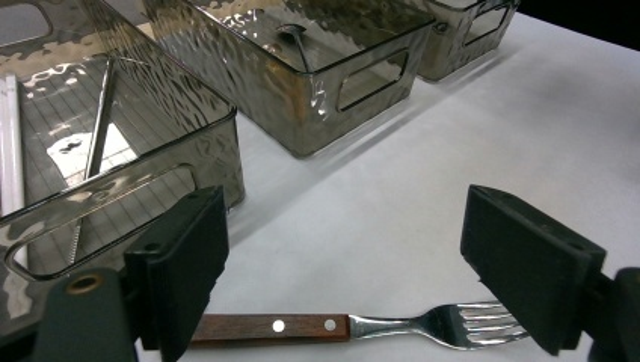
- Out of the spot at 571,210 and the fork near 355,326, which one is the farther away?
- the spot at 571,210
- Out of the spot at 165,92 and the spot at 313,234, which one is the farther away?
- the spot at 165,92
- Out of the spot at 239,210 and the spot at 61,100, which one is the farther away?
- the spot at 61,100
